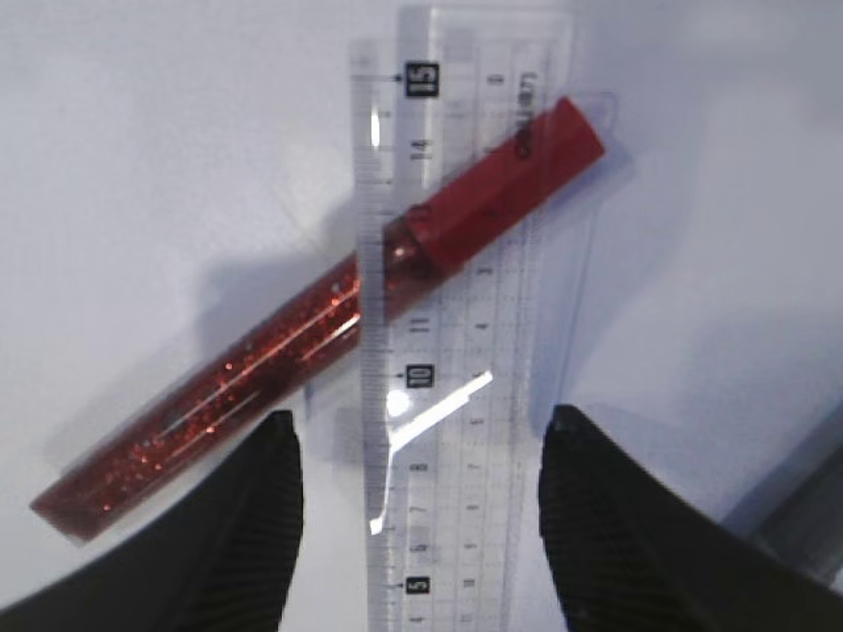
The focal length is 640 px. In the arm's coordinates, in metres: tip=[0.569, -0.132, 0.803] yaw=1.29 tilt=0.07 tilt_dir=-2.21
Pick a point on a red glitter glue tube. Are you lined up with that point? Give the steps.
Red glitter glue tube: at (443, 231)
Where the gripper would land: (417, 422)
Error right in the picture ≈ 0.003 m
Error up in the picture ≈ 0.038 m
Picture right, in the arm's axes = (cos(yaw), sin(yaw)) = (cos(1.29), sin(1.29)) = (0.277, 0.961)
Picture up, in the arm's axes = (-sin(yaw), cos(yaw)) = (-0.961, 0.277)
Move = error right × picture right + error up × picture up = 0.003 × (0.277, 0.961) + 0.038 × (-0.961, 0.277) = (-0.036, 0.013) m
Target = tip + move = (0.569, -0.132) + (-0.036, 0.013) = (0.533, -0.119) m
Length of the move = √((-0.036)² + 0.013²) = 0.038 m
Lined up (within 0.02 m)? 0.038 ≥ 0.02, so no
